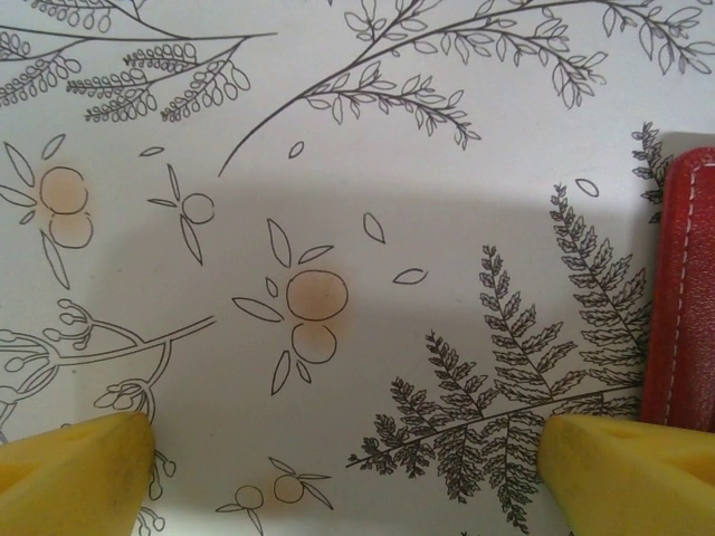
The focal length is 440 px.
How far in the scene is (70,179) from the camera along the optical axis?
9.1cm

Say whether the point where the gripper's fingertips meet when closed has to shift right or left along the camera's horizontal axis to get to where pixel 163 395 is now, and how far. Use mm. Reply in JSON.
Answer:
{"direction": "left", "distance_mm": 45}

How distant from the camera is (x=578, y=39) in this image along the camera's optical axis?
83 mm

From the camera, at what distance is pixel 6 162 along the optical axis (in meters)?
0.09

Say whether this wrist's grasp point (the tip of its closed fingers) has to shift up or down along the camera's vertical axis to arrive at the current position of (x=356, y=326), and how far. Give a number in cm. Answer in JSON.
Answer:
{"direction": "up", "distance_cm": 2.2}

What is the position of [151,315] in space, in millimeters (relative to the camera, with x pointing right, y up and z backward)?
(-45, -10, -93)

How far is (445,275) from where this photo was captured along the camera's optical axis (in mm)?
89

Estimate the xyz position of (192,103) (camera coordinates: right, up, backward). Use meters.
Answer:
(-0.034, 0.034, -0.088)

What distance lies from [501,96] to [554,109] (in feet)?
0.04

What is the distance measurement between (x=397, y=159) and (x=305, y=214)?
2.2 centimetres

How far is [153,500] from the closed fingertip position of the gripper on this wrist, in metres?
0.05

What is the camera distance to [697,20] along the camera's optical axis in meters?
0.08

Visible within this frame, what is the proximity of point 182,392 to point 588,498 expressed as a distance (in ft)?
0.28

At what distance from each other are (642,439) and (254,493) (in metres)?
0.08

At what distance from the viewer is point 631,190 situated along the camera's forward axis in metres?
0.09

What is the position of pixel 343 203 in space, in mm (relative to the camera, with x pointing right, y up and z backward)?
(-4, 13, -88)

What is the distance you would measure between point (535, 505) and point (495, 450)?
1.5 centimetres

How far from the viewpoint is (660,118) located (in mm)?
83

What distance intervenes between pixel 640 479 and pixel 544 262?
0.04 m

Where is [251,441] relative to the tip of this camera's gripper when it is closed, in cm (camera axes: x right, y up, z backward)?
(-2.6, -0.3, -0.1)

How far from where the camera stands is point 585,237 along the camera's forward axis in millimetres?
86

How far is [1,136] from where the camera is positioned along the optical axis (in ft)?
0.30
